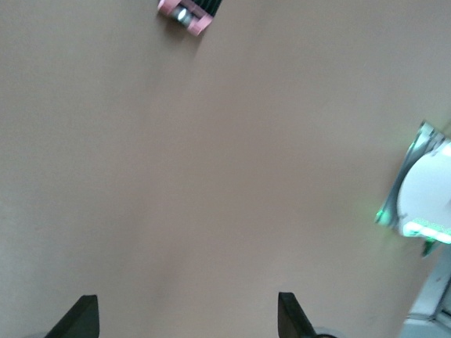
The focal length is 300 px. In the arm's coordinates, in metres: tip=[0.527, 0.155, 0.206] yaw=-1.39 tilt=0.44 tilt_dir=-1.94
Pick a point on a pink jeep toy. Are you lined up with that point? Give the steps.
Pink jeep toy: pixel (193, 9)
Where the gripper would land: (132, 187)
Gap right in the picture ≈ 0.077 m
Gap up in the picture ≈ 0.185 m
Picture right, in the arm's axes = (cos(yaw), sin(yaw)) = (cos(-1.39), sin(-1.39)) = (0.180, -0.984)
Picture up, in the arm's axes = (-sin(yaw), cos(yaw)) = (0.984, 0.180)
Move = gap right · picture right + gap up · picture up = 0.077 · (0.180, -0.984) + 0.185 · (0.984, 0.180) = (0.196, -0.042) m
Target = tip + move = (0.527, 0.155) + (0.196, -0.042) = (0.723, 0.113) m
Length of the move = √(0.196² + (-0.042)²) = 0.200 m
Lined up (within 0.02 m)? 0.200 ≥ 0.02, so no
